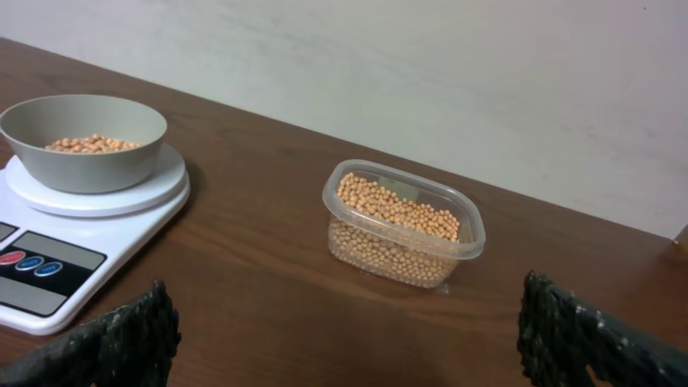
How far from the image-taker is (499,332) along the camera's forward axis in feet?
1.06

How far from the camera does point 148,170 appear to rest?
0.32 m

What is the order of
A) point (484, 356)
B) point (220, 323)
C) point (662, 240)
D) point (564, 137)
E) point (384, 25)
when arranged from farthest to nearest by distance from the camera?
point (662, 240) > point (564, 137) > point (384, 25) > point (484, 356) > point (220, 323)

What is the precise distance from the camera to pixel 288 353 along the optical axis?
25.7 cm

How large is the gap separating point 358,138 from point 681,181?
538 millimetres

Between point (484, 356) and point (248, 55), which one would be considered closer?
point (484, 356)

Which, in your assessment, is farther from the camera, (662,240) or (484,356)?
(662,240)

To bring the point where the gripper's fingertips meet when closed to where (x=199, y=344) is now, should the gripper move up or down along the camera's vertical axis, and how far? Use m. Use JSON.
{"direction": "down", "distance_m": 0.073}

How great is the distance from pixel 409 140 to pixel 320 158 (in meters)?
0.17

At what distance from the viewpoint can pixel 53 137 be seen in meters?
0.32

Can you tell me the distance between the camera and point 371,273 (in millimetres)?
348

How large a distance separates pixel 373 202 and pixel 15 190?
1.007 feet

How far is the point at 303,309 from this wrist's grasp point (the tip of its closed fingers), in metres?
0.21

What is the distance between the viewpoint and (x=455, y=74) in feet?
1.77

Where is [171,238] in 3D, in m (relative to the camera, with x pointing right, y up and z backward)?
(-0.157, -0.043, -0.323)

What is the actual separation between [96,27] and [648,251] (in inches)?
38.49

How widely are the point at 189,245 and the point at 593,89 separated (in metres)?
0.60

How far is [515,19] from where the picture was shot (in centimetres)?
49.2

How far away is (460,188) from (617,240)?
10.32 inches

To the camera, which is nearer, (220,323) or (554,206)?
(220,323)

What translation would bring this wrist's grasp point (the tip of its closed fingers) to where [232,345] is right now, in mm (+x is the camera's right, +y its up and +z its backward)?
(-78, -77, -156)

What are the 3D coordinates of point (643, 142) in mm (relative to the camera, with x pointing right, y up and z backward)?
(482, 79, -550)

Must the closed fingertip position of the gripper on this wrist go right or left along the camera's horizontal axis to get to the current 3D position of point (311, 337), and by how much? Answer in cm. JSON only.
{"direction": "left", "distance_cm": 2.3}

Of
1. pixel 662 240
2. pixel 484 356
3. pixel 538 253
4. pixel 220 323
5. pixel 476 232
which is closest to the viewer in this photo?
pixel 220 323

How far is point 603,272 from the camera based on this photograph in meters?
0.46

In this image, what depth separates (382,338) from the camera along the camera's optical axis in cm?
28.7

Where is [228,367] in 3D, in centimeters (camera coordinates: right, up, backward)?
(-7.7, -12.0, -23.7)
